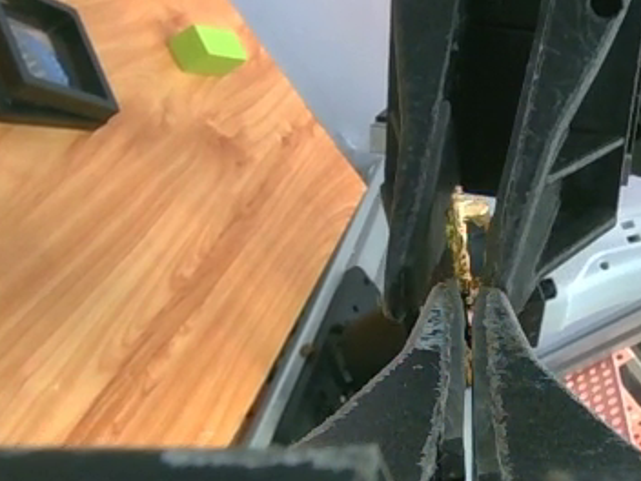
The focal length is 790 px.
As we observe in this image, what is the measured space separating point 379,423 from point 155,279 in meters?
0.37

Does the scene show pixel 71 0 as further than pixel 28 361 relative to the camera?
Yes

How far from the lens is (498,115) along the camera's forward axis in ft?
0.70

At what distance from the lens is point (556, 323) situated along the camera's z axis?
1.546 ft

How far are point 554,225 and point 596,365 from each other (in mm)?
673

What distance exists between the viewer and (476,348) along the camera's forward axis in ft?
0.36

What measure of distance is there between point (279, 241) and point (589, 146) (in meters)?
0.38

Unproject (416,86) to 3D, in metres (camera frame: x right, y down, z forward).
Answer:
(0.022, -0.035, 0.177)

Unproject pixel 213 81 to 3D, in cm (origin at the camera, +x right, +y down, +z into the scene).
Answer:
(-7.4, -11.7, 59.7)

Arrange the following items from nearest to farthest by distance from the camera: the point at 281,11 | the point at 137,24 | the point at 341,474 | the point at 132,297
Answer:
the point at 341,474, the point at 132,297, the point at 137,24, the point at 281,11

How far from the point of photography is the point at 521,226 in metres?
0.16

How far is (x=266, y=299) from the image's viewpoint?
20.22 inches

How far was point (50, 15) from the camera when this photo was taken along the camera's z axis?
451 millimetres

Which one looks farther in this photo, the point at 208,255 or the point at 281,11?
the point at 281,11

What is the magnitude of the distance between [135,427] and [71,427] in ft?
0.11

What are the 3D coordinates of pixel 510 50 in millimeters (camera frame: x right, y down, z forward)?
(51, -51, 205)

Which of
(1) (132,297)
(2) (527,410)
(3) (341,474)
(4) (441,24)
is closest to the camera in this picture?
(3) (341,474)

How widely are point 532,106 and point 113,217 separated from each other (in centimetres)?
30.9

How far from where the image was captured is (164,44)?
56.9 centimetres

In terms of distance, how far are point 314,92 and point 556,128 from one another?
24.65 inches

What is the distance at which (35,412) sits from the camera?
34.7cm

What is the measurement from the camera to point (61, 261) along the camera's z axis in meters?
0.40

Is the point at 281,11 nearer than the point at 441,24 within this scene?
No
